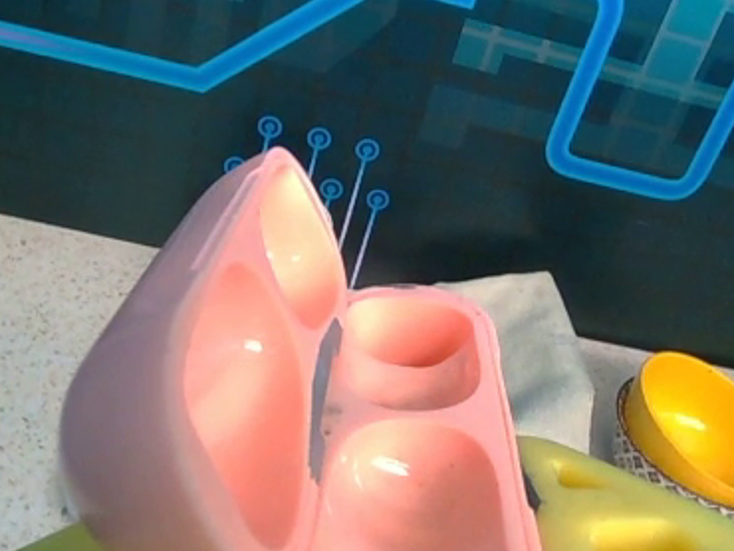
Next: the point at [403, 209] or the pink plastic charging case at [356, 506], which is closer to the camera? the pink plastic charging case at [356, 506]
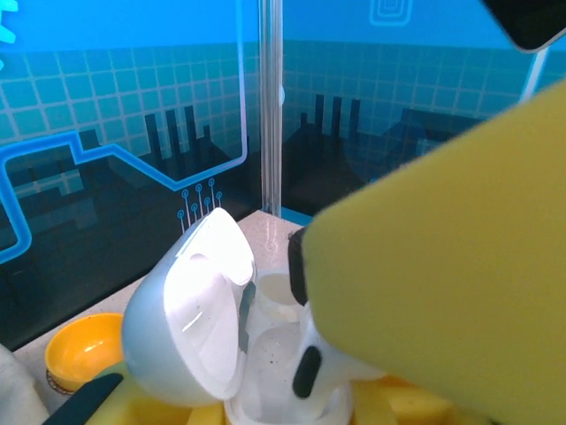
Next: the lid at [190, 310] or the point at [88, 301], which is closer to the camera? the lid at [190, 310]
